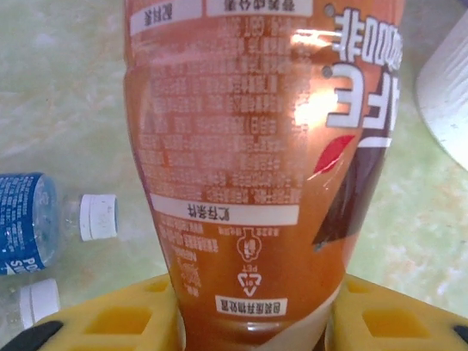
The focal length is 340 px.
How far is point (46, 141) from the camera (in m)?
0.28
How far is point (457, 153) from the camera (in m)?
0.38
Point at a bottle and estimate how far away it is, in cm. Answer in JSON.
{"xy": [26, 220], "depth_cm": 19.3}
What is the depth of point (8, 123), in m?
0.28
